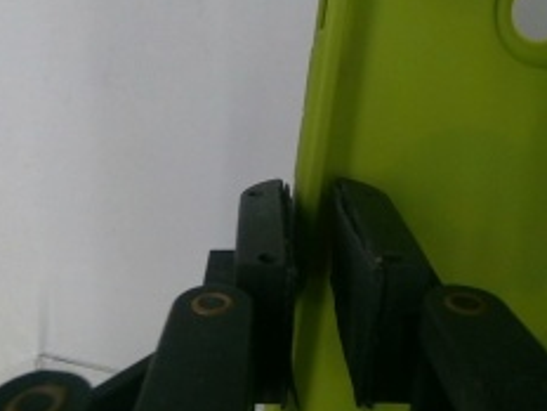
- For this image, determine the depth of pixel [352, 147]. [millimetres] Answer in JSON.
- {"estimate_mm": 104}
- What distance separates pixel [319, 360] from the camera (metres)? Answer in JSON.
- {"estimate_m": 0.11}
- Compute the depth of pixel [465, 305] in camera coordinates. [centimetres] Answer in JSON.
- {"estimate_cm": 7}
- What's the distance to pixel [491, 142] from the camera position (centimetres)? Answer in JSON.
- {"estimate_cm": 10}
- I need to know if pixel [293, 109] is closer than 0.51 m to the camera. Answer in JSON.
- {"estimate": true}
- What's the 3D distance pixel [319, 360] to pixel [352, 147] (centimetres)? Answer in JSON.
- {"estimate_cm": 5}
